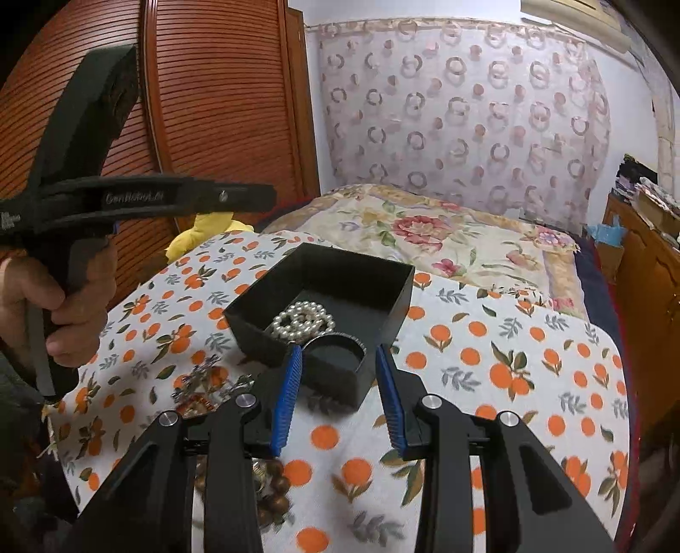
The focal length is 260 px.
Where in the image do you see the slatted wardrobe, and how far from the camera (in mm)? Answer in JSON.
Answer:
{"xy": [221, 106], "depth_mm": 755}

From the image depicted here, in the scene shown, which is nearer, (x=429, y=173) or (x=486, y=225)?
(x=486, y=225)

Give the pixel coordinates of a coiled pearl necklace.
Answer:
[304, 321]

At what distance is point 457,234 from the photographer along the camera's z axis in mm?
996

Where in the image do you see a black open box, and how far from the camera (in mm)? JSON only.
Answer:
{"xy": [400, 298], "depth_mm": 210}

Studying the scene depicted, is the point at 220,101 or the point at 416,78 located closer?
the point at 220,101

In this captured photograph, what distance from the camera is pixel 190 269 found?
38.5 centimetres

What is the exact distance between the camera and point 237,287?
332 millimetres

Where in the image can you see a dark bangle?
(340,345)

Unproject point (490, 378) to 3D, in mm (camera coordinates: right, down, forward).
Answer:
(135, 81, 194)

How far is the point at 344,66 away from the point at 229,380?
2307 millimetres

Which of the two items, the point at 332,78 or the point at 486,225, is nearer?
the point at 486,225

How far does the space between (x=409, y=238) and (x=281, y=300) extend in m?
0.81

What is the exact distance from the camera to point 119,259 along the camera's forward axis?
0.63 metres

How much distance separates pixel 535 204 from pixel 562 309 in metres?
1.40

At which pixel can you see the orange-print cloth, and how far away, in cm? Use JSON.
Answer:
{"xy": [489, 340], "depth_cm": 22.7}

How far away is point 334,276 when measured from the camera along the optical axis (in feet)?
0.95

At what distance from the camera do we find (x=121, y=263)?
25.28 inches

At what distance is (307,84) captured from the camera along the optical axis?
1.61m

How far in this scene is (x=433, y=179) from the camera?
1829 millimetres

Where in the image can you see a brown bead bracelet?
[272, 489]

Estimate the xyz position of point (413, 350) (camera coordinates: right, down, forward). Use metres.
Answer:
(0.070, 0.058, 0.232)

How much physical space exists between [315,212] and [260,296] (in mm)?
935
